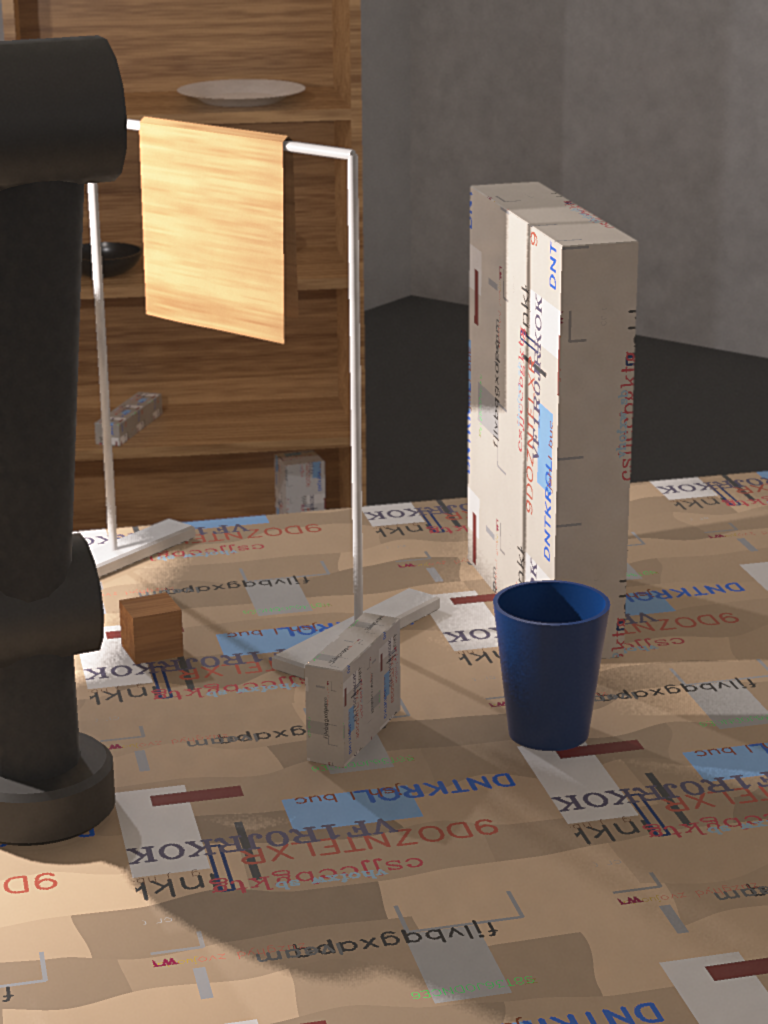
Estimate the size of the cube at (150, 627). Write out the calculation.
Actual size ≈ 4.8 cm
Edges: (146, 596), (156, 660)
Size in pixels = √((156 − 146)² + (660 − 596)²) = 65 px
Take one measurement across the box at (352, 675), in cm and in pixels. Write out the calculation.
Actual size ≈ 9.1 cm
Edges: (352, 623), (352, 758)
Size in pixels = 758 − 623 = 135 px
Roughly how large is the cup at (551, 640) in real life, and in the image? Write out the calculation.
Actual size ≈ 11.3 cm
Edges: (551, 580), (551, 750)
Size in pixels = 750 − 580 = 170 px
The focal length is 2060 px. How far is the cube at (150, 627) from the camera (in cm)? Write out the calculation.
Depth = focal length × actual size ÷ size in pixels = 2060 × 4.8 ÷ 65 = 152.1 cm
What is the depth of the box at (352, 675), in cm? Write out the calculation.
Depth = focal length × actual size ÷ size in pixels = 2060 × 9.1 ÷ 135 = 138.9 cm
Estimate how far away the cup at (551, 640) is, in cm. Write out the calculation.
Depth = focal length × actual size ÷ size in pixels = 2060 × 11.3 ÷ 170 = 136.9 cm
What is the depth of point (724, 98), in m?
4.812
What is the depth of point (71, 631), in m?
1.209
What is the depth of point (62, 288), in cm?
107.8
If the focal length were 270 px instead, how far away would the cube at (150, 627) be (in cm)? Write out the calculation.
Depth = focal length × actual size ÷ size in pixels = 270 × 4.8 ÷ 65 = 19.9 cm
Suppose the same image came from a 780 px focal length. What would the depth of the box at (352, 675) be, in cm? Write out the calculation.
Depth = focal length × actual size ÷ size in pixels = 780 × 9.1 ÷ 135 = 52.6 cm
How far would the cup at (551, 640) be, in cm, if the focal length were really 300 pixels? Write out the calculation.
Depth = focal length × actual size ÷ size in pixels = 300 × 11.3 ÷ 170 = 19.9 cm
